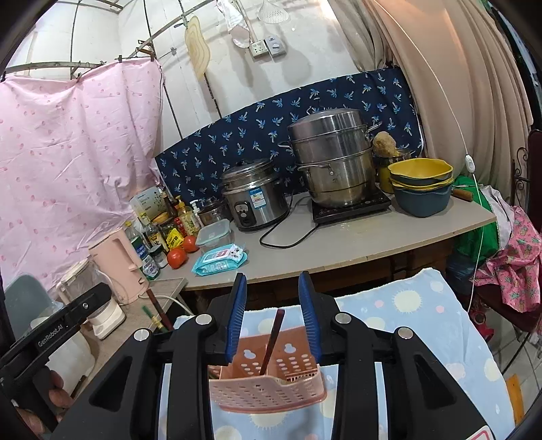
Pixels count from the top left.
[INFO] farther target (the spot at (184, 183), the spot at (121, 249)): the spot at (184, 183)
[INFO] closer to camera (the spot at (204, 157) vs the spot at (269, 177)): the spot at (269, 177)
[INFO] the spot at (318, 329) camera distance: 7 cm
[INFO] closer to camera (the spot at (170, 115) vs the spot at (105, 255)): the spot at (105, 255)
